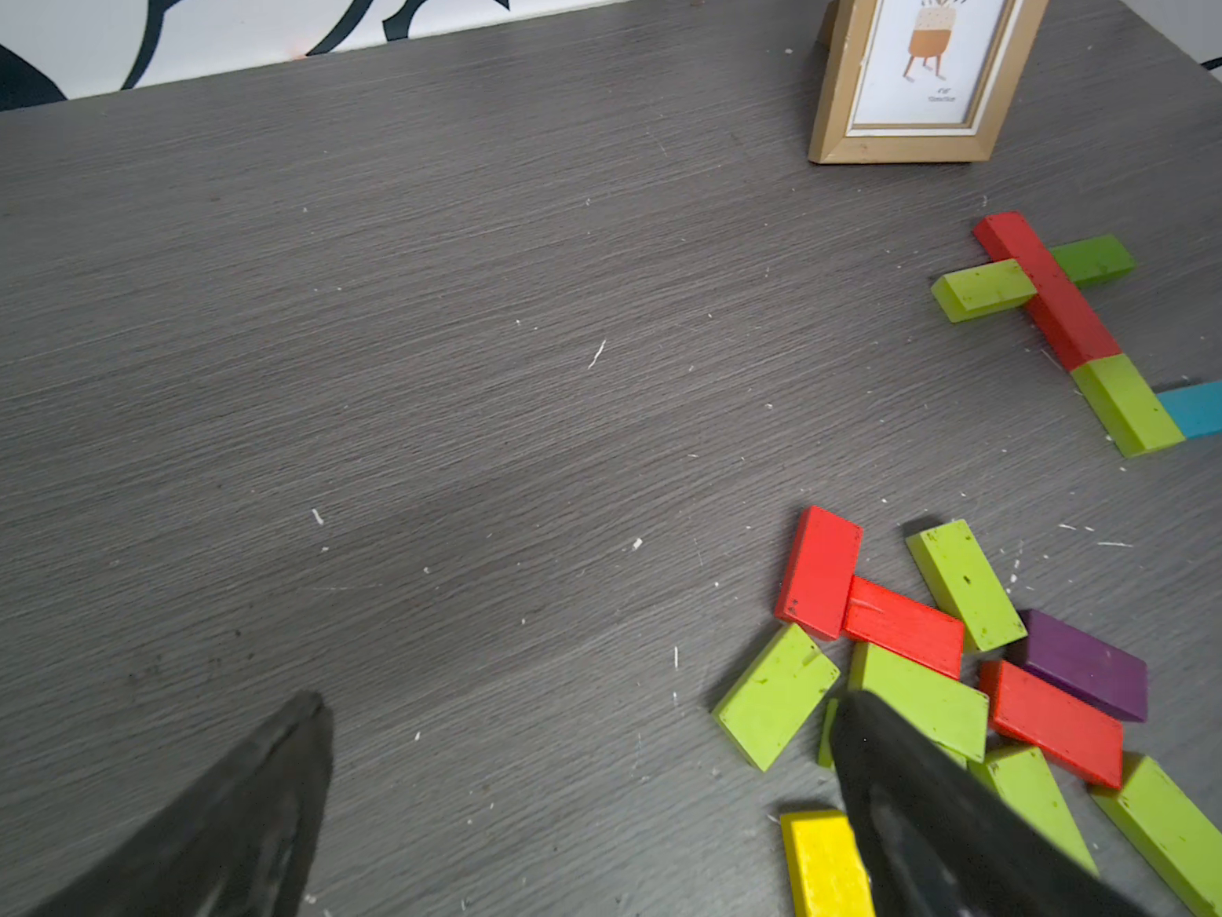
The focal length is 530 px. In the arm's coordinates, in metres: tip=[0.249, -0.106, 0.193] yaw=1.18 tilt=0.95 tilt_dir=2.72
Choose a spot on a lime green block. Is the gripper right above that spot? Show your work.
Lime green block: pixel (787, 679)
Going straight down, the gripper lands at: (556, 721)
Offset right in the image ≈ 0.111 m
Offset up in the image ≈ 0.017 m
Image right, in the arm's axes = (cos(yaw), sin(yaw)) = (cos(1.18), sin(1.18)) = (0.381, 0.925)
Image up, in the arm's axes = (-sin(yaw), cos(yaw)) = (-0.925, 0.381)
Move = offset right × image right + offset up × image up = 0.111 × (0.381, 0.925) + 0.017 × (-0.925, 0.381) = (0.027, 0.109) m
Target = tip + move = (0.249, -0.106) + (0.027, 0.109) = (0.276, 0.003) m
Length of the move = √(0.027² + 0.109²) = 0.112 m
Lined up (within 0.02 m)? 0.112 ≥ 0.02, so no
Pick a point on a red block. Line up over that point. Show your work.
Red block: pixel (1038, 715)
Going straight down, the gripper lands at: (556, 721)
Offset right in the image ≈ 0.229 m
Offset up in the image ≈ 0.001 m
Image right, in the arm's axes = (cos(yaw), sin(yaw)) = (cos(1.18), sin(1.18)) = (0.381, 0.925)
Image up, in the arm's axes = (-sin(yaw), cos(yaw)) = (-0.925, 0.381)
Move = offset right × image right + offset up × image up = 0.229 × (0.381, 0.925) + 0.001 × (-0.925, 0.381) = (0.086, 0.212) m
Target = tip + move = (0.249, -0.106) + (0.086, 0.212) = (0.335, 0.106) m
Length of the move = √(0.086² + 0.212²) = 0.229 m
Lined up before the move (within 0.02 m)? 0.229 ≥ 0.02, so no
